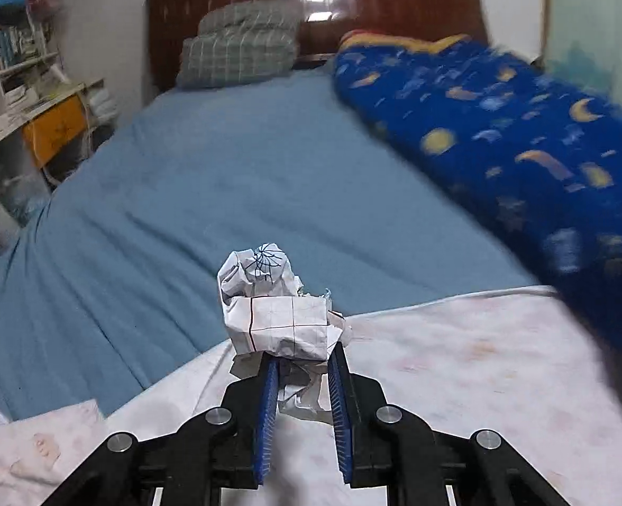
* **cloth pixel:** (486, 372)
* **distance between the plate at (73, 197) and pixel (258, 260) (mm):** Not in frame.
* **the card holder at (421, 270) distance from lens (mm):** Not in view.
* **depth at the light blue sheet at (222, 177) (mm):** 518
